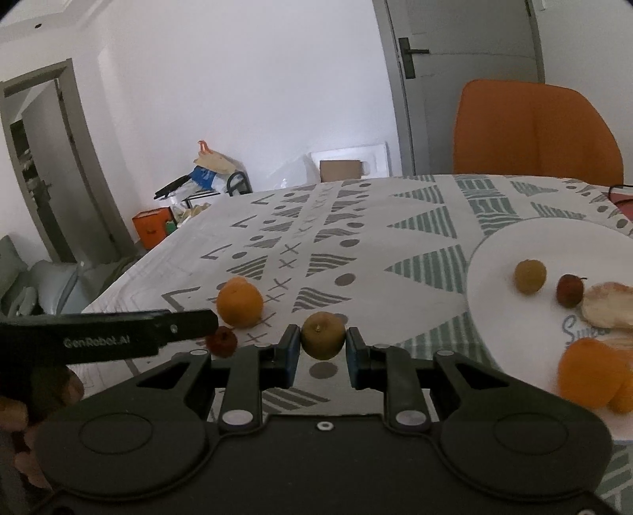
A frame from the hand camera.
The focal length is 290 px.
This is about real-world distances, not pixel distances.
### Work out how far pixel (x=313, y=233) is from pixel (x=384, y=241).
0.083 m

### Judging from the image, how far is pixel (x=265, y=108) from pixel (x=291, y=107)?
0.171 m

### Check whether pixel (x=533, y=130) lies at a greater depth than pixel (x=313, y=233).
yes

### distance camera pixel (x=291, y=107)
1.543 m

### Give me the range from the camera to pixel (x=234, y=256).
0.330 m

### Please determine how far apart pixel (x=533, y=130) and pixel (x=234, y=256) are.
0.711 m

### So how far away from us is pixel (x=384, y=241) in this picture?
0.290 m

